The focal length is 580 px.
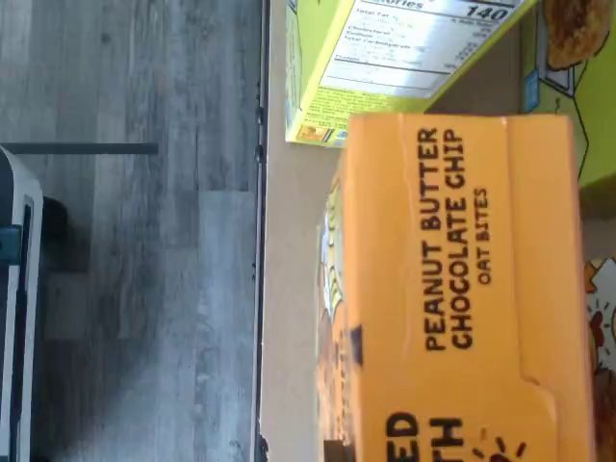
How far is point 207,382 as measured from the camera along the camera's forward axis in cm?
93.9

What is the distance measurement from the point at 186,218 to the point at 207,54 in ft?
0.975

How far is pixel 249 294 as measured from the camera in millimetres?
969

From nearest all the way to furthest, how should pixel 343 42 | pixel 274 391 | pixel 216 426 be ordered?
pixel 343 42
pixel 274 391
pixel 216 426

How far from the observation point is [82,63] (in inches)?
39.62

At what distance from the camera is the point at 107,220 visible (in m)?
0.967

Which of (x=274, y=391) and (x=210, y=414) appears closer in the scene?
(x=274, y=391)

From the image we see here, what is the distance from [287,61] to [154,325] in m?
0.759

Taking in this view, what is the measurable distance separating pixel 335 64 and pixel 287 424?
6.10 inches

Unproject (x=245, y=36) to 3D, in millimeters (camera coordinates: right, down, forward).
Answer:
(-126, -367, 1041)

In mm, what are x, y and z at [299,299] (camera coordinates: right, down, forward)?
(-8, 27, 265)

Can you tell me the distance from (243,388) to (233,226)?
26.8cm

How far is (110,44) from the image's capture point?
3.331 feet

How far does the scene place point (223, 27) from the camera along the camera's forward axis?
1039mm

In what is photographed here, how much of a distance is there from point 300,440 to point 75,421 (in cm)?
77.9

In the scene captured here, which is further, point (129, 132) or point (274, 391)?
point (129, 132)

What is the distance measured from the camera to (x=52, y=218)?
0.834m

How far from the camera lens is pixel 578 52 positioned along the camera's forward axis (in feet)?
0.788

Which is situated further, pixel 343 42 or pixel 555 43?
pixel 555 43

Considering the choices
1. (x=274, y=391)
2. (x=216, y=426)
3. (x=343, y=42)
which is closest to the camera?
(x=343, y=42)

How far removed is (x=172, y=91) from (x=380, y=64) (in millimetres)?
890

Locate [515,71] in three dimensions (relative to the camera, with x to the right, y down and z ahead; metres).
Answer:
(0.100, -0.085, 0.293)

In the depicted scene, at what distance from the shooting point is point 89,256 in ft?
3.133
